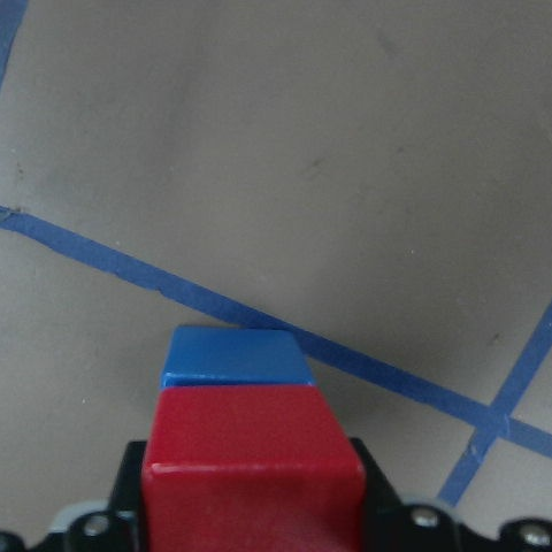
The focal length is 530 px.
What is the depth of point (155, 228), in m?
0.21
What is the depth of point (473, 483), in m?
0.23
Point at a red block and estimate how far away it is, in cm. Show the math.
Position in the image: (253, 468)
Endpoints: (143, 468), (362, 468)
Size in pixels = 362 - 143 = 219 px
True size ≈ 5.1 cm
Depth = focal length · true size / size in pixels = 530 · 5.1 / 219 = 12.3 cm
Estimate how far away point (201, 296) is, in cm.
21.2
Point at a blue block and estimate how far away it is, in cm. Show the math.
Position in the image: (205, 355)
Endpoints: (167, 357), (303, 354)
Size in pixels = √((303 - 167)² + (357 - 354)²) = 136 px
True size ≈ 4.7 cm
Depth = focal length · true size / size in pixels = 530 · 4.7 / 136 = 18.3 cm
